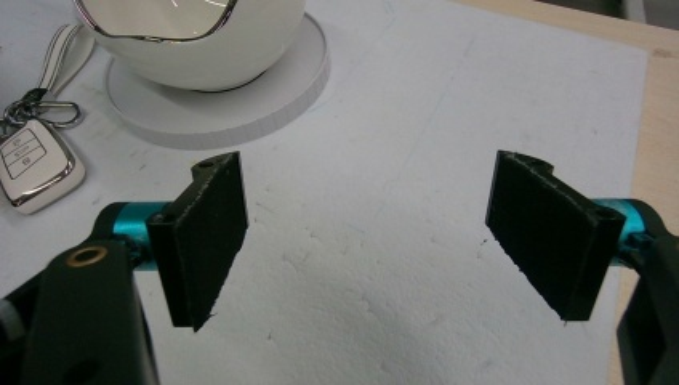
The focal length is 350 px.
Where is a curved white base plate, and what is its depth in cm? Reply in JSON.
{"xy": [178, 117], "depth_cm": 22.8}
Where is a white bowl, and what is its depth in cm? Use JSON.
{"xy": [196, 44], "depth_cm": 18.0}
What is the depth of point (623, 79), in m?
0.253
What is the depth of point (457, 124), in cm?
23.3
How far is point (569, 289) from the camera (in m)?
0.079
